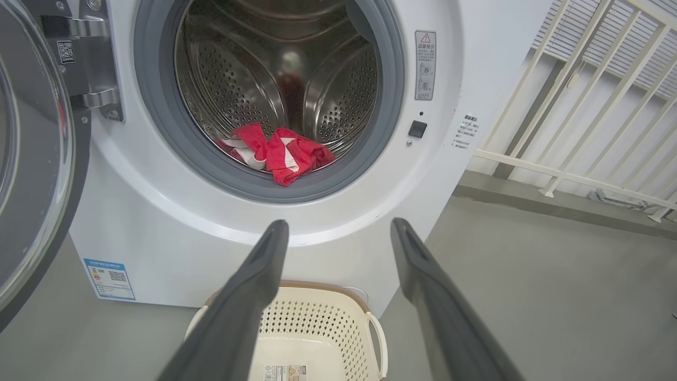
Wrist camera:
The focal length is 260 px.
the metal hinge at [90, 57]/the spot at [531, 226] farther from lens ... The spot at [531, 226].
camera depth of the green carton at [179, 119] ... Not found.
